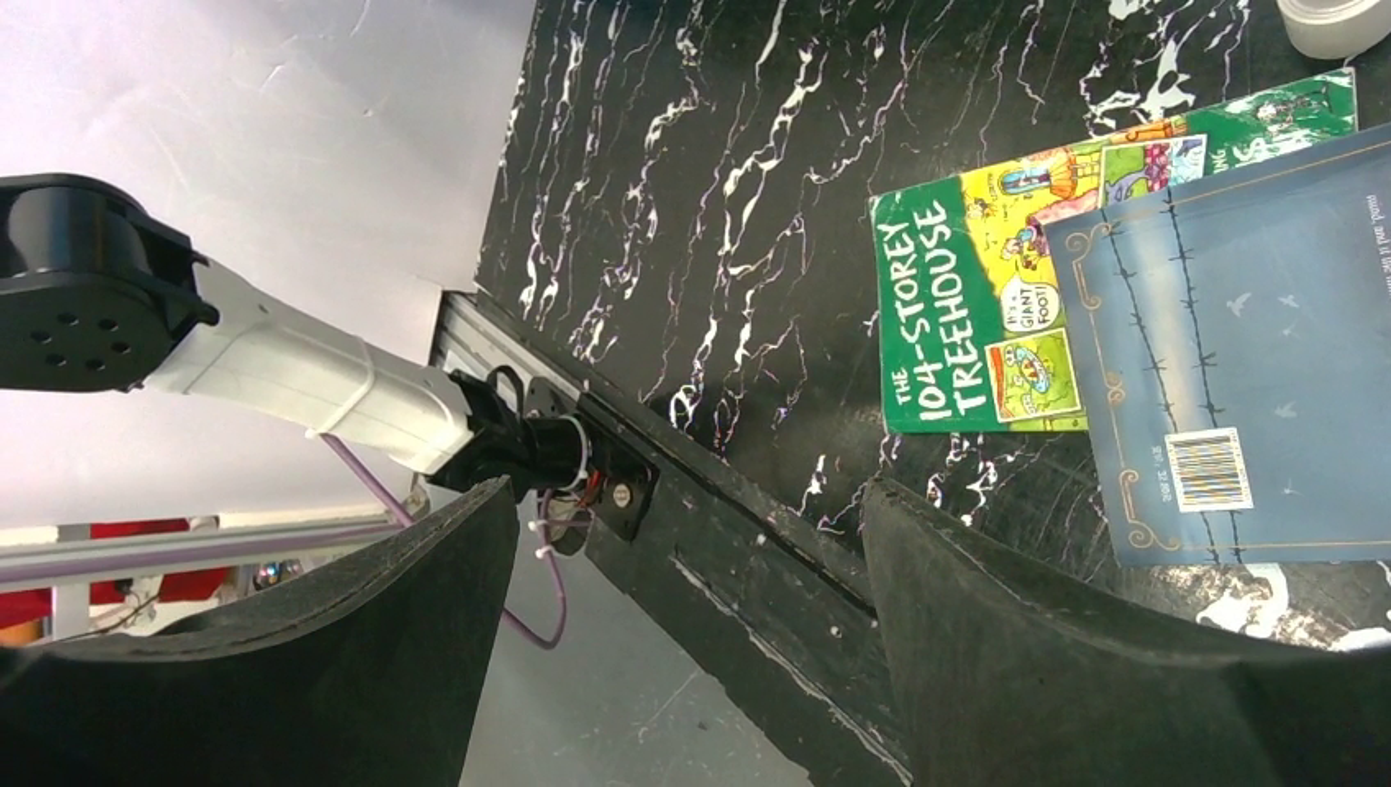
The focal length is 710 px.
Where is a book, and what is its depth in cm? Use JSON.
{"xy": [1224, 274], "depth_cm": 26.1}
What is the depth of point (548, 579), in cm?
67.0
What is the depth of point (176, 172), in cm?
62.5
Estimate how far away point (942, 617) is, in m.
0.099
